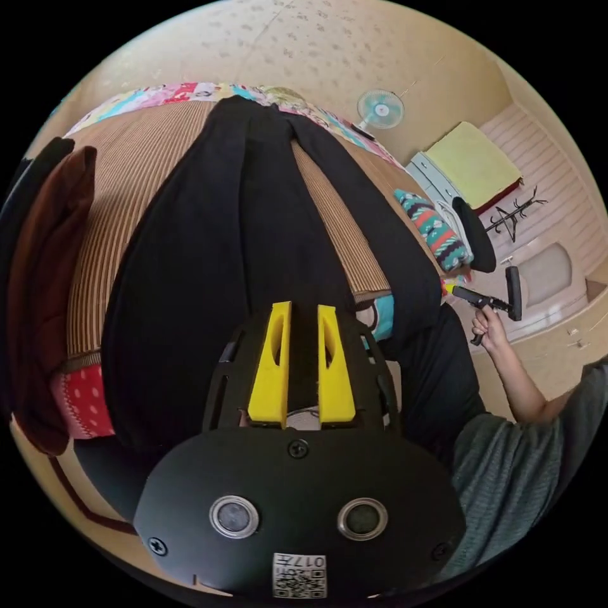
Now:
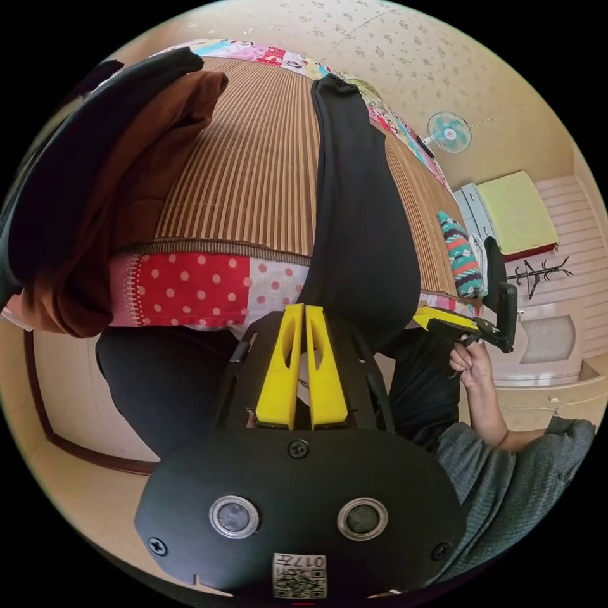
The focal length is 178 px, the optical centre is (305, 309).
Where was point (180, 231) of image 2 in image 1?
[81, 344]
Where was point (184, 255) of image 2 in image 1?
[90, 370]
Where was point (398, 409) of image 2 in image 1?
[415, 422]
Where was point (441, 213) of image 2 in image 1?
[397, 191]
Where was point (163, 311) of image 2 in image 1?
[98, 425]
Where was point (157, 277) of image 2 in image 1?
[80, 396]
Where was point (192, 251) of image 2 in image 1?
[93, 364]
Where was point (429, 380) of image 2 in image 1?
[441, 380]
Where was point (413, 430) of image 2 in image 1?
[437, 445]
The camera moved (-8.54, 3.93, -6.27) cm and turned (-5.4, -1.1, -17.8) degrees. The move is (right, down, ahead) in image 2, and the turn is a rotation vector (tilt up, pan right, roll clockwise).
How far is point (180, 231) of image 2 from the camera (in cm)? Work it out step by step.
Match in image 1: (81, 344)
Lens distortion: too large to triangulate
Estimated depth ≈ 14.8 cm
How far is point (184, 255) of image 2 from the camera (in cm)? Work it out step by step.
Match in image 1: (90, 370)
Lens distortion: too large to triangulate
Estimated depth ≈ 15.1 cm
